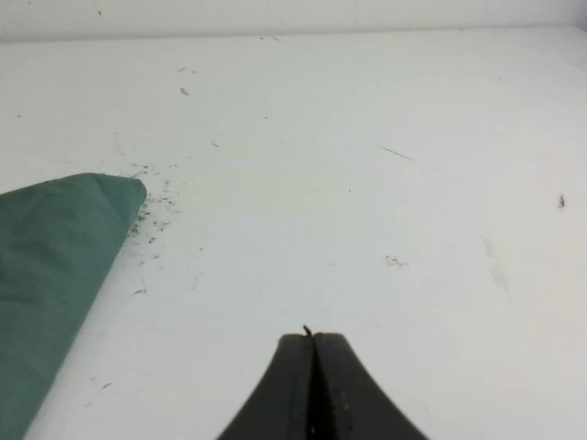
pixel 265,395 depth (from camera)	8.8 centimetres
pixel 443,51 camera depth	69.4 centimetres
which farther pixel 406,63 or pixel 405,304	pixel 406,63
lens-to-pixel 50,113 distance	53.7 centimetres
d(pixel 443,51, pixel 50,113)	46.0 centimetres
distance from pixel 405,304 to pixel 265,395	24.8 centimetres
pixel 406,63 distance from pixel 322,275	40.5 centimetres
